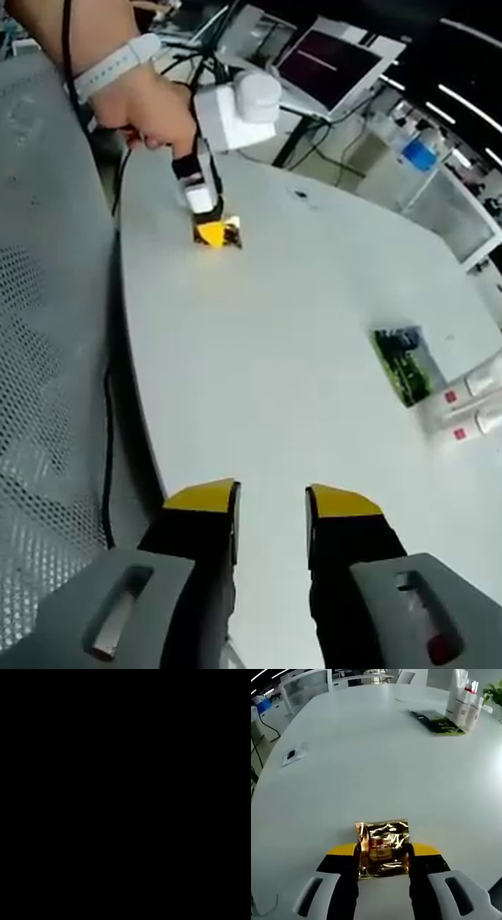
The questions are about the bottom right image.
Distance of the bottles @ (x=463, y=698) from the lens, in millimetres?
185 millimetres

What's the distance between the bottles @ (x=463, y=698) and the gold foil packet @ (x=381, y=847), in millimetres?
375 millimetres

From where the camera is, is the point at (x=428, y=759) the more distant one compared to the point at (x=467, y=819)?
yes

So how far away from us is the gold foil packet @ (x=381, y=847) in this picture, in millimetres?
115 millimetres

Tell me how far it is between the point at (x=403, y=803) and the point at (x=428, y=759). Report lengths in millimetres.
93 millimetres

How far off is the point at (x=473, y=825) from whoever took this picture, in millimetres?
123 millimetres

